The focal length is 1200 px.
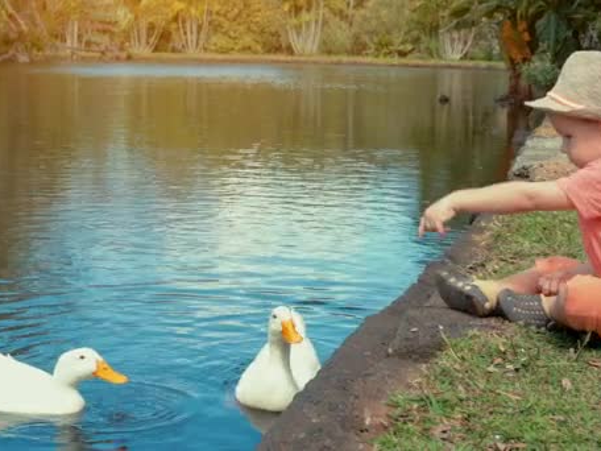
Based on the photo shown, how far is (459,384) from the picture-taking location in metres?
4.54

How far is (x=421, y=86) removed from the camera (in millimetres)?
44140

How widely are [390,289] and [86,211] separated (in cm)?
455

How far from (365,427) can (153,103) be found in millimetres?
27111

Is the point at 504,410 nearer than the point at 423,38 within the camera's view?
Yes

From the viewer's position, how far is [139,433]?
6315 millimetres

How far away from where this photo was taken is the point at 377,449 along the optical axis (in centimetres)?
399

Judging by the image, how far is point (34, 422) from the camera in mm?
6522

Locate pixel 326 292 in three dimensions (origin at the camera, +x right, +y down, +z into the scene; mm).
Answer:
(199, 515, 9318)

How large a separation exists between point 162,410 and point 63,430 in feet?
1.89

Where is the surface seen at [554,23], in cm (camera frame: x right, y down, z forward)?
(555, -443, 2624)

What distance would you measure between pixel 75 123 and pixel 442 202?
20.1m

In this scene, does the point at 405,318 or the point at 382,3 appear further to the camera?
the point at 382,3

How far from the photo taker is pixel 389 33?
262 ft

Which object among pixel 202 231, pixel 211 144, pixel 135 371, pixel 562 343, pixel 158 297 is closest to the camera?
pixel 562 343

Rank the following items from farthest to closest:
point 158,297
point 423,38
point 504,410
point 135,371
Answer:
point 423,38 > point 158,297 > point 135,371 > point 504,410

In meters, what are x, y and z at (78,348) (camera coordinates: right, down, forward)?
(-1.32, 0.73, 7.19)

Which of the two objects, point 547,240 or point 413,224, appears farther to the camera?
point 413,224

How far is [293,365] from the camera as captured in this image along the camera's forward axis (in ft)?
22.6

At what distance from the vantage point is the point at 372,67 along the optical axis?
216ft

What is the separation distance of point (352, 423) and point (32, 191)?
10.7 m

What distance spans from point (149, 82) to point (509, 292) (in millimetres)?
38611

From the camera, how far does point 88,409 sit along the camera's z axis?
22.1ft
